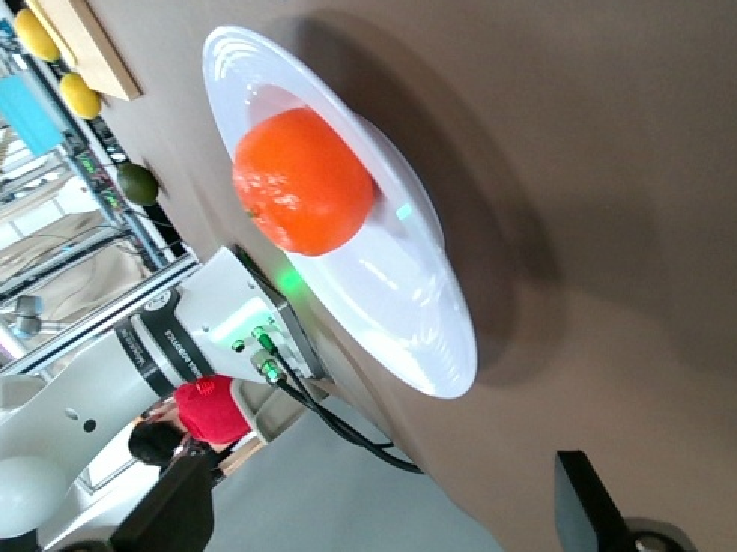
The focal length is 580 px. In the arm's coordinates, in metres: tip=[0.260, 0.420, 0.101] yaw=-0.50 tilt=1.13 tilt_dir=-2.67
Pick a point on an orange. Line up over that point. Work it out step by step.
Orange: pixel (303, 181)
Going straight down, the gripper lands at: (613, 262)
Offset right in the picture ≈ -0.133 m
Offset up in the picture ≈ -0.035 m (measured parallel to the ground, though from here the point appears above the landing spot)
Picture right, in the arm's axes = (cos(yaw), sin(yaw)) = (cos(-0.50), sin(-0.50)) = (0.878, -0.479)
Picture up, in the arm's axes = (-sin(yaw), cos(yaw)) = (0.479, 0.878)
Move = offset right × picture right + offset up × picture up = -0.133 × (0.878, -0.479) + (-0.035) × (0.479, 0.878) = (-0.134, 0.033) m
Goal = tip + move = (0.260, 0.420) + (-0.134, 0.033) = (0.126, 0.453) m
Distance to move = √((-0.134)² + 0.033²) = 0.138 m
Already lined up (within 0.02 m)? 0.138 ≥ 0.02, so no
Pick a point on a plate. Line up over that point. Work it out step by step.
Plate: pixel (423, 325)
Going straight down, the gripper lands at: (613, 262)
Offset right in the picture ≈ -0.070 m
Offset up in the picture ≈ -0.111 m
Picture right, in the arm's axes = (cos(yaw), sin(yaw)) = (cos(-0.50), sin(-0.50)) = (0.878, -0.479)
Picture up, in the arm's axes = (-sin(yaw), cos(yaw)) = (0.479, 0.878)
Move = offset right × picture right + offset up × picture up = -0.070 × (0.878, -0.479) + (-0.111) × (0.479, 0.878) = (-0.115, -0.064) m
Goal = tip + move = (0.260, 0.420) + (-0.115, -0.064) = (0.145, 0.356) m
Distance to move = √((-0.115)² + (-0.064)²) = 0.132 m
Already lined up (within 0.02 m)? 0.132 ≥ 0.02, so no
